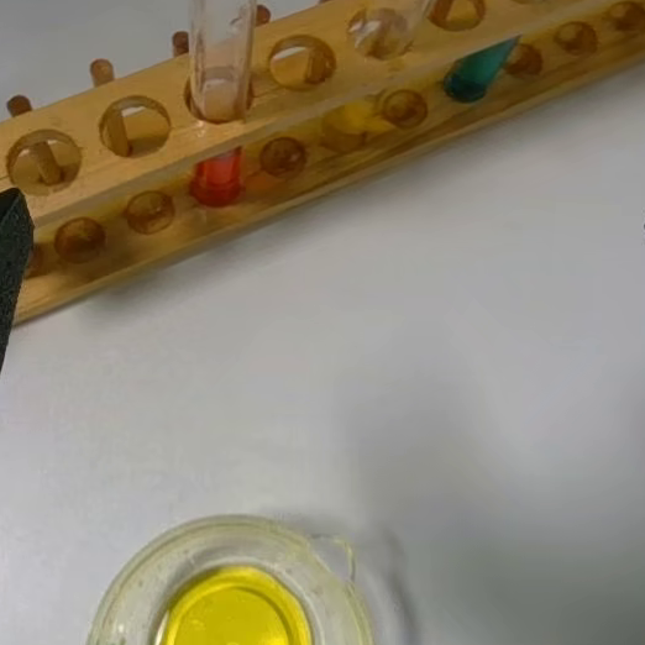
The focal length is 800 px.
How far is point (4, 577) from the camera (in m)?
0.283
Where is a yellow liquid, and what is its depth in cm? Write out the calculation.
Location: (232, 624)
Edges: (163, 615), (305, 615)
Apparent size = 305 - 163 = 142 px
Physical size ≈ 5.0 cm
Depth = focal length · physical size / apparent size = 800 · 5.0 / 142 = 28.2 cm
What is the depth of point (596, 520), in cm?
30.0
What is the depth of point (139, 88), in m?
0.254
